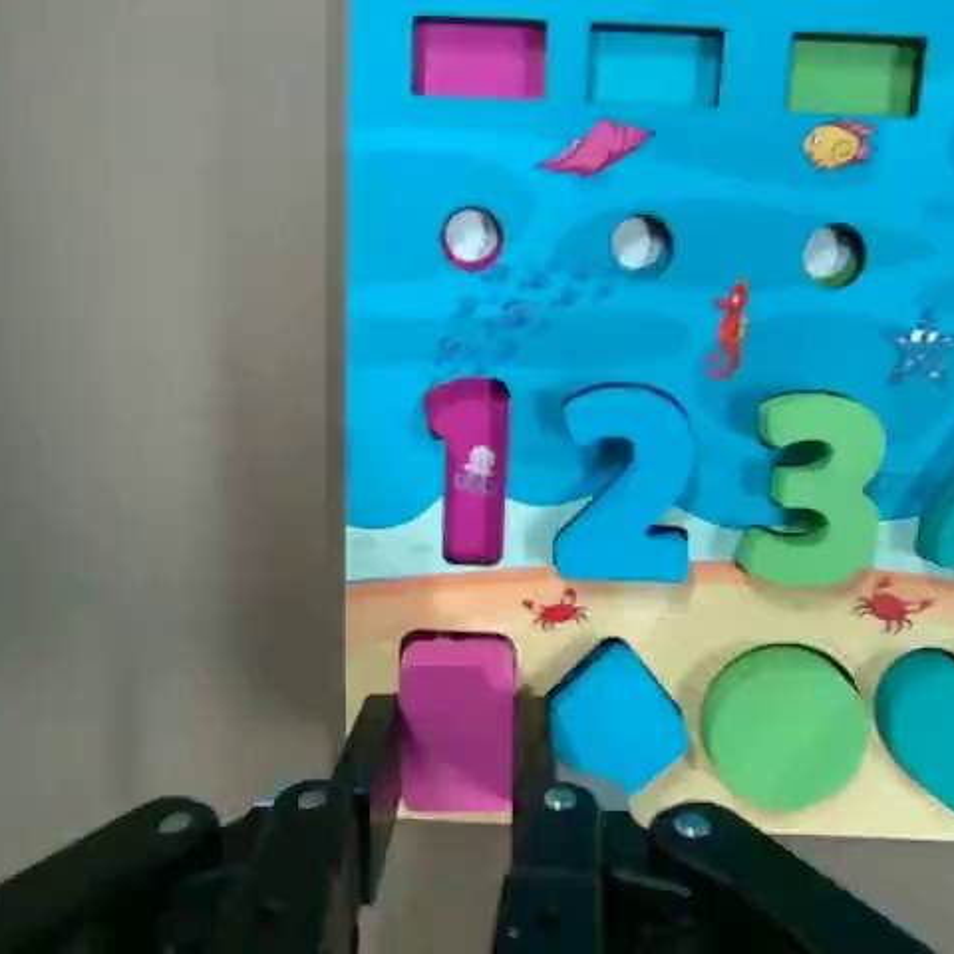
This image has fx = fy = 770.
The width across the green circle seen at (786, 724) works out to 3.5 centimetres.
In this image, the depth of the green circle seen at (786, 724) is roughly 17.1 centimetres.
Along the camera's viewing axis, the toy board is 16.2 centimetres out.
